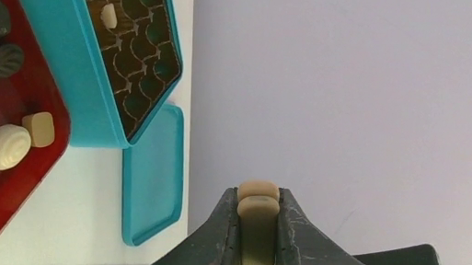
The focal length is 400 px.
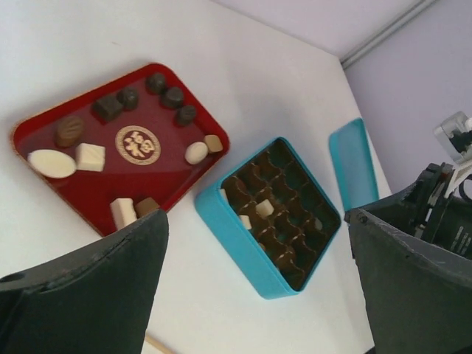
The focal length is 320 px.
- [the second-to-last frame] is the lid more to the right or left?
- Left
